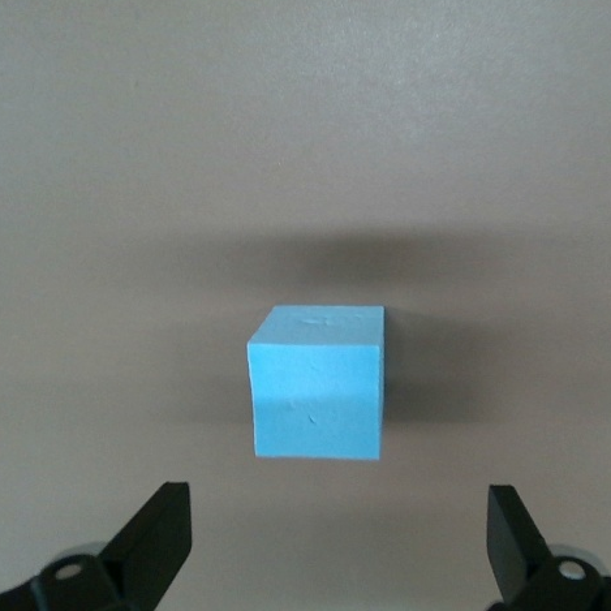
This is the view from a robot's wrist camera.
- Needed: the hand-frame displacement taking the fingertips to the cube near (317, 382).
A) left: 1.4 cm, up: 2.3 cm, forward: 5.8 cm
B) left: 1.4 cm, down: 2.3 cm, forward: 5.8 cm
- A
